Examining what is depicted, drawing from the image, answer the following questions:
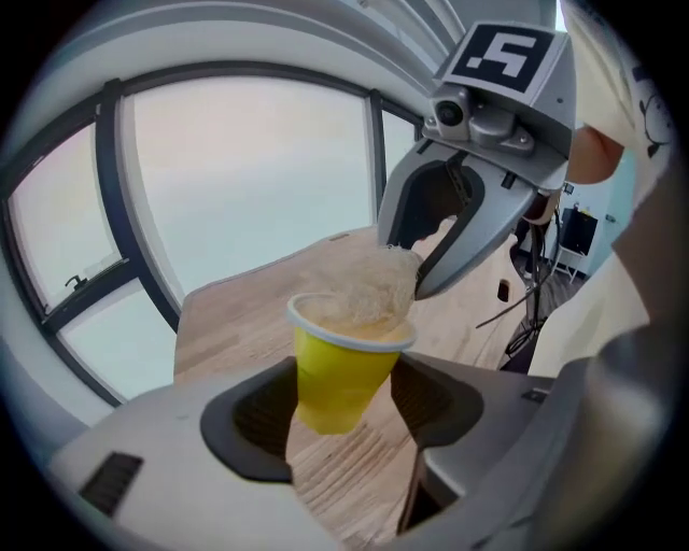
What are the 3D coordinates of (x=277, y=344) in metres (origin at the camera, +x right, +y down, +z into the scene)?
(-0.120, 0.136, 0.270)

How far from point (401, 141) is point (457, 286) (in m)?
1.665

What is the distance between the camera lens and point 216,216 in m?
0.675

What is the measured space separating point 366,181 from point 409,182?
4.414 feet

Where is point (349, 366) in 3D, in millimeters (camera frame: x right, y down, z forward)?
(3, 43, 67)

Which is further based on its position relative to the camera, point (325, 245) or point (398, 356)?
point (325, 245)

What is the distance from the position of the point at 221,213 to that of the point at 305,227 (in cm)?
50.8

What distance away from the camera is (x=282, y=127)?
0.709 metres

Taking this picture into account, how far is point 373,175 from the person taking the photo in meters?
1.250

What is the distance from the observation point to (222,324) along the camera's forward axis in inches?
12.53

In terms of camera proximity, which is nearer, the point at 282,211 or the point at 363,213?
the point at 282,211

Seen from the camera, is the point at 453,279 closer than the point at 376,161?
Yes

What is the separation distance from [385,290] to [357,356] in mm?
35

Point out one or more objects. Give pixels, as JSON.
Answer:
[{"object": "windows", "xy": [249, 194]}]

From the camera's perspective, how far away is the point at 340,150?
0.999 metres

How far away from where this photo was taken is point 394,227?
11.5cm

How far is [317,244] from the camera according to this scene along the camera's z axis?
2.329ft

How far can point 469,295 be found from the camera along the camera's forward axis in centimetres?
32.7
